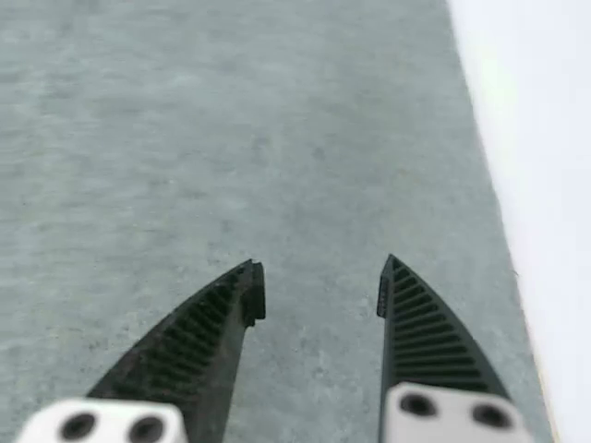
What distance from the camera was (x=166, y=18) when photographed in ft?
0.99

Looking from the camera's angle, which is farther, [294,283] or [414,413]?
[294,283]

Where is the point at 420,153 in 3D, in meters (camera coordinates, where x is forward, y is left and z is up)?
(0.361, -0.112, 0.054)

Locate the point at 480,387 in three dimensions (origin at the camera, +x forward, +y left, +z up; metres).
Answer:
(0.082, -0.037, -0.033)

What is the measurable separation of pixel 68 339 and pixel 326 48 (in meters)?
0.28

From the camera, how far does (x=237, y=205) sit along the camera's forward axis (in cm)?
30.0

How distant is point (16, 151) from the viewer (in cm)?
25.8

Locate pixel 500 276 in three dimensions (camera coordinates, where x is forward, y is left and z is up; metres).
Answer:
(0.369, -0.183, -0.052)

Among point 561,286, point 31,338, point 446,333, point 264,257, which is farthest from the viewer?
point 561,286

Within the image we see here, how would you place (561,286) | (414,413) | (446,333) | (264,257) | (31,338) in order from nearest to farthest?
(414,413)
(446,333)
(31,338)
(264,257)
(561,286)

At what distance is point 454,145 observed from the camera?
14.72 inches

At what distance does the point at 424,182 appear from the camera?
35.7cm

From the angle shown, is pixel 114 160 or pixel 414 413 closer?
pixel 414 413

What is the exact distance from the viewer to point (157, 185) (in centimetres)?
28.3

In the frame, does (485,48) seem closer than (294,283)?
No

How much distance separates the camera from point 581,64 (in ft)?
1.10

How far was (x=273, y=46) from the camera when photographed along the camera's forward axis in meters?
0.33

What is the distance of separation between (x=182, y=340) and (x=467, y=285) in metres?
0.31

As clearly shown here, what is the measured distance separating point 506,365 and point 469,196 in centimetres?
14.7

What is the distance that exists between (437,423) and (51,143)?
27.4 centimetres

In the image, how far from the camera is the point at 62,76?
27.3cm

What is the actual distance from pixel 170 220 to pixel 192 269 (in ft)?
0.12

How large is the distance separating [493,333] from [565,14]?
27.2 centimetres
